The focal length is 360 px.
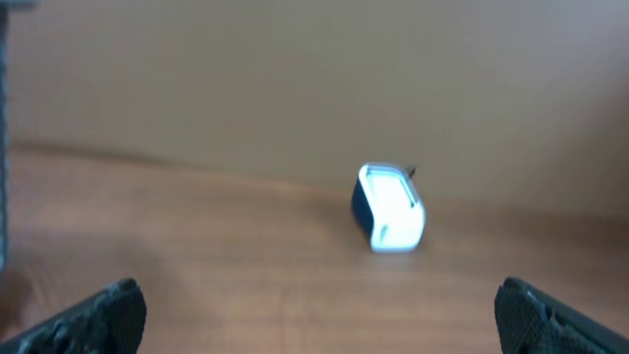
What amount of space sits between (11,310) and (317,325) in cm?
29.4

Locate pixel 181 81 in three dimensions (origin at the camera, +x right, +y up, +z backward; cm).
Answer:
(-21.6, 15.6, -57.9)

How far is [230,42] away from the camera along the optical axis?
55.8 centimetres

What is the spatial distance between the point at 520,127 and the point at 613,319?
1.221 ft

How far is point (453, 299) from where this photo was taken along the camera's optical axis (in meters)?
0.474

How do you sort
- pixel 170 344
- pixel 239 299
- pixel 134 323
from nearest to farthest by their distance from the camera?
1. pixel 134 323
2. pixel 170 344
3. pixel 239 299

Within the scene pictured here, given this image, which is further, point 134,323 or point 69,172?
point 69,172

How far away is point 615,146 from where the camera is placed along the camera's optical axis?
763mm

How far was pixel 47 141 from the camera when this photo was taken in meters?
0.598

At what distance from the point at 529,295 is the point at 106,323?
0.096m

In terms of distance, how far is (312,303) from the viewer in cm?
41.9

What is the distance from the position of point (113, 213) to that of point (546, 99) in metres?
0.791

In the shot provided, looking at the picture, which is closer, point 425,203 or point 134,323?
point 134,323

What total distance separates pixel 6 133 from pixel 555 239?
2.786ft

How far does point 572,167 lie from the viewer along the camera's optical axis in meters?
0.778

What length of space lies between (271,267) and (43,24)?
47.9cm

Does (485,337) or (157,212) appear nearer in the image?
(485,337)

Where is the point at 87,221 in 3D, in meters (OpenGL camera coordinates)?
(-0.295, -0.058, -0.465)

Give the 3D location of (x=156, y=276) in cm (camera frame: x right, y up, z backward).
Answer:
(-17.9, -11.3, -40.6)

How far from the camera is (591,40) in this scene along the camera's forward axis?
0.637 meters

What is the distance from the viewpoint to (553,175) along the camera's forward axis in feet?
2.566

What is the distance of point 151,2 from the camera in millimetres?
517

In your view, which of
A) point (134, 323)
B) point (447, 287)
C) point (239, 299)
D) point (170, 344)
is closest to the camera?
point (134, 323)
